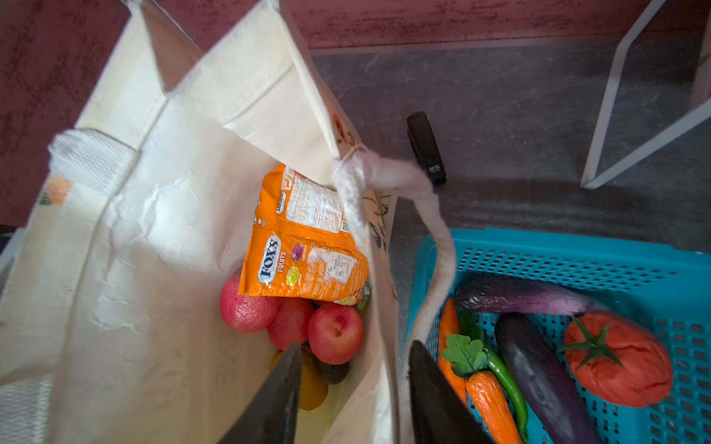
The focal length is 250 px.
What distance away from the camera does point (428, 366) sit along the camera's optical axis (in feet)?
0.253

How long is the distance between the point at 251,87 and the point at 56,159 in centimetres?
14.0

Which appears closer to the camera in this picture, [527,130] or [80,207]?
[80,207]

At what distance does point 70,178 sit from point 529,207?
0.450m

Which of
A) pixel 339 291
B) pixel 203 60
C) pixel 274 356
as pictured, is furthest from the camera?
pixel 274 356

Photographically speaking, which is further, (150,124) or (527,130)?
(527,130)

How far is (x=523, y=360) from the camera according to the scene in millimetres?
258

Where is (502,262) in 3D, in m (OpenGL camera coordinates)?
(0.165, -0.048, -0.271)

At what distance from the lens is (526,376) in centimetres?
25.5

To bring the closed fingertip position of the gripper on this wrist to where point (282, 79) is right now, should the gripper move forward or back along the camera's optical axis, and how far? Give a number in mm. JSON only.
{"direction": "forward", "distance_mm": 31}

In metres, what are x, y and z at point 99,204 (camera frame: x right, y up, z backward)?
(-0.176, 0.007, -0.174)

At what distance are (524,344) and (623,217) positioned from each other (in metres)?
0.195

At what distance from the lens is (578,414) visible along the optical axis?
237 mm

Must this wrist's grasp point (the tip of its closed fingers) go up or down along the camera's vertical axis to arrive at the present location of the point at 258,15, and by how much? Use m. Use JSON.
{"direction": "up", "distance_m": 0.127}

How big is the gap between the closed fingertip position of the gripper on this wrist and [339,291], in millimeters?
169

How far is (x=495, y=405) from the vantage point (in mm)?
265

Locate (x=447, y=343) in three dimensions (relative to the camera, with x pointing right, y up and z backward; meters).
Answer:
(0.107, -0.133, -0.276)

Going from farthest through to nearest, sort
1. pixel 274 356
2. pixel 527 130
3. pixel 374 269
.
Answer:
pixel 527 130 > pixel 274 356 > pixel 374 269

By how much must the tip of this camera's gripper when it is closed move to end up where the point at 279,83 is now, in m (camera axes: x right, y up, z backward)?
(-0.036, 0.113, -0.033)

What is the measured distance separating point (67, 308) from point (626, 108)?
60.1 centimetres

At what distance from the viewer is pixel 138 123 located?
0.159 metres

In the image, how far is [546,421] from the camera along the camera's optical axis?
247mm

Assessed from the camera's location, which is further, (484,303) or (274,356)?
(274,356)

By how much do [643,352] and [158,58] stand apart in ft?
1.328

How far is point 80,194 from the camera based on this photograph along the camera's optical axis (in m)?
0.167

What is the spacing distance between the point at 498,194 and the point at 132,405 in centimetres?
43.1

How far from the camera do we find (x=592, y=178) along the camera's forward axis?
31.6cm
